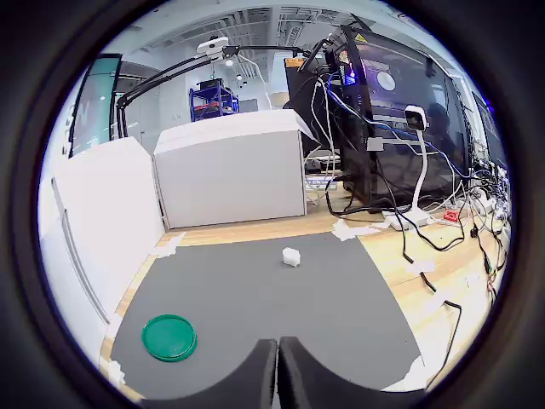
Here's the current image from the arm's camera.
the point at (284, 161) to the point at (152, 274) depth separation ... 13 centimeters.
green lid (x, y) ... (169, 338)
